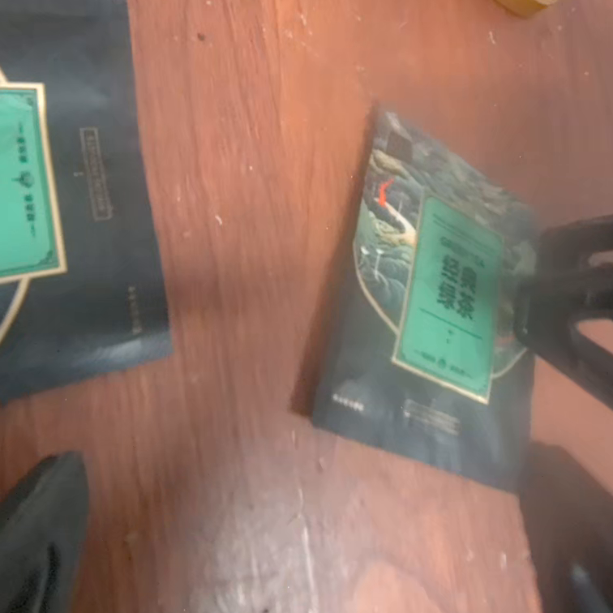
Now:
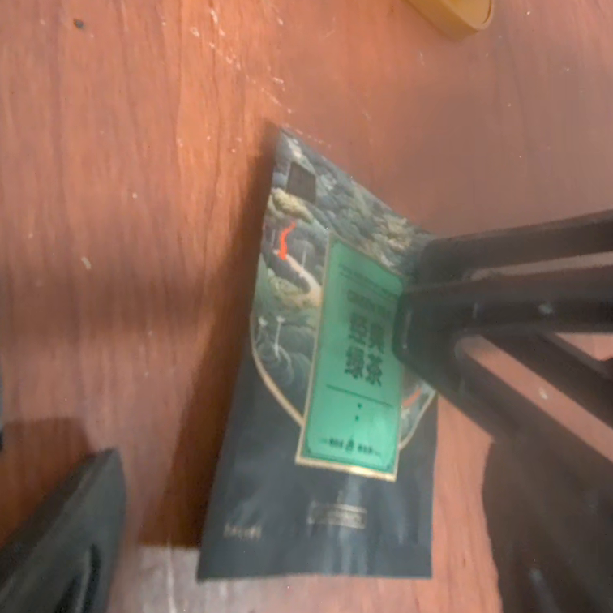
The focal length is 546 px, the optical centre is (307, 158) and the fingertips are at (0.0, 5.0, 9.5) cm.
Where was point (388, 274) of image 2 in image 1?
[484, 231]
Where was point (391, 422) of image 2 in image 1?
[483, 353]
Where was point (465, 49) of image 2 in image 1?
[535, 23]
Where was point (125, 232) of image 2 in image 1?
[245, 196]
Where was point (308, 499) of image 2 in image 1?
[404, 396]
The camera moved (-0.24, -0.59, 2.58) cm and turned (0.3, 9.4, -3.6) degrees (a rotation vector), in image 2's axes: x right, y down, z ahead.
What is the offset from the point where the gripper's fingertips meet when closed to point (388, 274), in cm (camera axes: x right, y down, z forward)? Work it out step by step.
Same point in image 1: (484, 231)
Lens distortion: small
Without the rotation = (484, 231) rotated by (-0.3, -9.4, 3.6) degrees = (385, 239)
Shift in y = 239 − 274 = -35 px
Pixels from centre = 239 − 158 = 81 px
Depth = (focal length × move down − pixels from centre × move ahead) ÷ shift = (546 × (-0.59) − 81 × 2.58) ÷ (-35) = (-322.14 − 208.98) ÷ (-35) = -531.12 ÷ (-35) = 15.2 cm
Right of the camera ≈ 2.3 cm
Down from the camera ≈ 3.0 cm
From the fingertips = (right, down, depth) − fingertips = (2.3, 3.0, 15.2) − (0.0, 5.0, 9.5) = (2.3, -2.0, 5.7) cm
Between the fingers? no
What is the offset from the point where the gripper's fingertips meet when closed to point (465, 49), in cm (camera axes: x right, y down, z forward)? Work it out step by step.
Same point in image 1: (535, 23)
Lens distortion: small
Without the rotation = (535, 23) rotated by (-0.3, -9.4, 3.6) degrees = (443, 44)
Shift in x = 443 − 465 = -22 px
Pixels from centre = 443 − 307 = 136 px
Depth = (focal length × move right − pixels from centre × move ahead) ÷ shift = (546 × (-0.24) − 136 × 2.58) ÷ (-22) = (-131.04 − 350.88) ÷ (-22) = -481.92 ÷ (-22) = 21.9 cm
Right of the camera ≈ 6.3 cm
Down from the camera ≈ -4.1 cm
From the fingertips = (right, down, depth) − fingertips = (6.3, -4.1, 21.9) − (0.0, 5.0, 9.5) = (6.3, -9.1, 12.4) cm
Between the fingers? no
